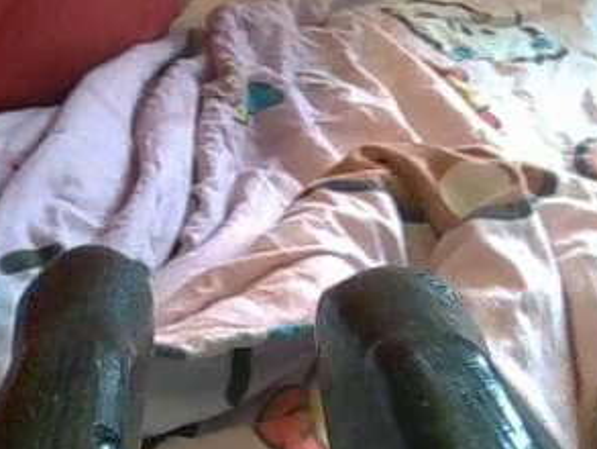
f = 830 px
Q1. I'd like the distance from the camera to point (329, 372).
A1. Around 0.104 m.

Q2. Which is closest to the camera between point (414, 52) and point (45, 294)?
A2. That's point (45, 294).

Q3. what depth is point (227, 411) at
A3. About 0.381 m from the camera.

Q4. Depth of point (161, 235) from the viewer?
A4. That's 0.480 m.

Q5. Point (418, 347) — depth?
A5. 0.079 m, roughly.

Q6. Compute the depth of point (25, 321) in camera coordinates.
A6. About 0.087 m from the camera.

Q7. Straight-line distance, point (418, 347) to point (329, 372)?
A7. Best guess: 0.027 m.

Q8. Distance of point (227, 411) relative to point (45, 294)?
A8. Best guess: 0.302 m.

